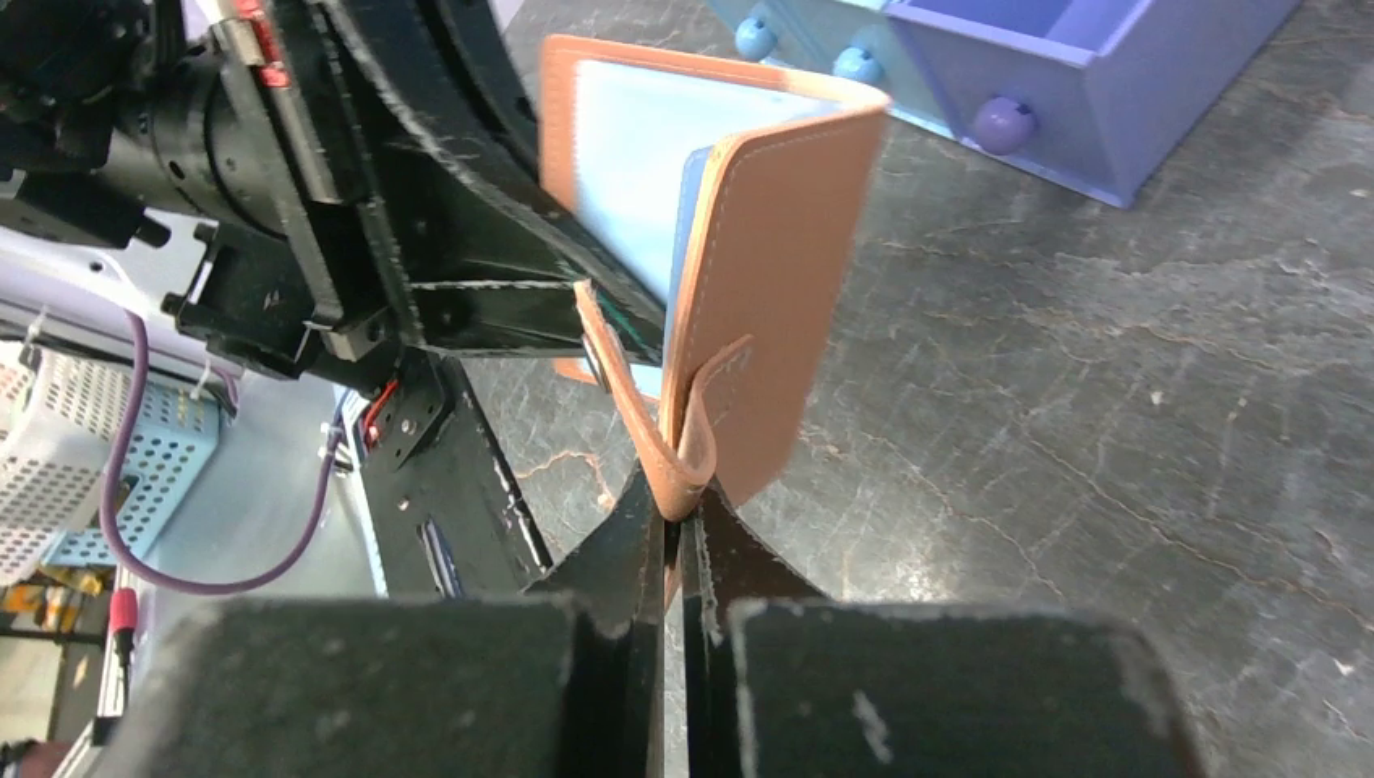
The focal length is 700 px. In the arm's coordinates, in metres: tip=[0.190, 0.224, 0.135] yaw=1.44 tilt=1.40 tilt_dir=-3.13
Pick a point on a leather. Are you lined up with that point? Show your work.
Leather: at (785, 177)
Spot straight below the gripper: (908, 571)
Error right in the image ≈ 0.045 m (measured in the arm's xy plane; from this camera angle, the point appears left of the landing spot)
Error up in the image ≈ 0.037 m
Image right, in the arm's axes = (cos(yaw), sin(yaw)) = (cos(1.44), sin(1.44)) = (0.130, 0.991)
Image up, in the arm's axes = (-sin(yaw), cos(yaw)) = (-0.991, 0.130)
Move = error right × image right + error up × image up = 0.045 × (0.130, 0.991) + 0.037 × (-0.991, 0.130) = (-0.031, 0.049) m
Goal = tip + move = (0.190, 0.224) + (-0.031, 0.049) = (0.159, 0.273) m
Distance to move = √((-0.031)² + 0.049²) = 0.058 m
Lined up (within 0.02 m)? 0.058 ≥ 0.02, so no
